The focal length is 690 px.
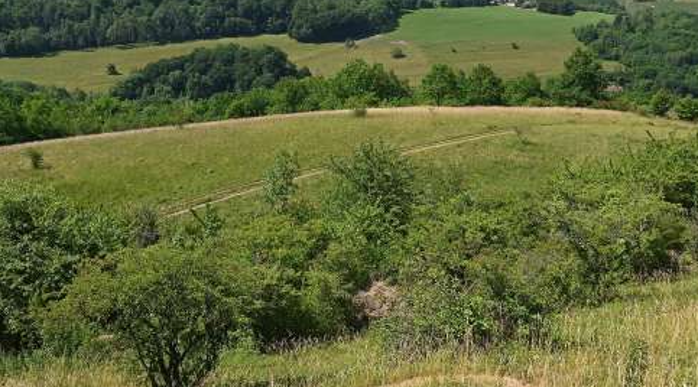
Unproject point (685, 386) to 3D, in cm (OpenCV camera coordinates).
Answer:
(463, 265, 970)

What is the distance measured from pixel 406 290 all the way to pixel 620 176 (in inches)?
877

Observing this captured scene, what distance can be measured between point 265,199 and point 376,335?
2447 centimetres

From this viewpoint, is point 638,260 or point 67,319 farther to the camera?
point 638,260

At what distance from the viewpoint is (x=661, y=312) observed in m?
16.9

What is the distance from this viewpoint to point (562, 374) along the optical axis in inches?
484

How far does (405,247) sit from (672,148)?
22.3m

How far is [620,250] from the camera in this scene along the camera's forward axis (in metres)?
25.2

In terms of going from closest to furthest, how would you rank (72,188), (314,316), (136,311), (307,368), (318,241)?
(136,311), (307,368), (314,316), (318,241), (72,188)

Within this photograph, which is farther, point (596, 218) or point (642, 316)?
point (596, 218)

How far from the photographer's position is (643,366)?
1132 cm

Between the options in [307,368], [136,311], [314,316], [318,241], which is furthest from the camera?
[318,241]

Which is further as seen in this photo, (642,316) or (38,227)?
(38,227)

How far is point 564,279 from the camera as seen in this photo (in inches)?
856

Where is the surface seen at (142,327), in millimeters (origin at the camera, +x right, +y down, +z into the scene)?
(-4319, 2787, 14390)

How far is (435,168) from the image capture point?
50.4m

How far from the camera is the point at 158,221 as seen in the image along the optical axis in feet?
143

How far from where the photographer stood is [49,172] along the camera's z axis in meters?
56.6

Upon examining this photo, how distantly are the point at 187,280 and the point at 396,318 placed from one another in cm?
586

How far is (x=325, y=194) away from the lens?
142 ft

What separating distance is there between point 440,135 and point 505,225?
3752 cm

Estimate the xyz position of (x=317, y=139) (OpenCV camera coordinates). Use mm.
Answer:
(-2951, -5012, 63333)

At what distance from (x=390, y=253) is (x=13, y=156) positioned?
144ft
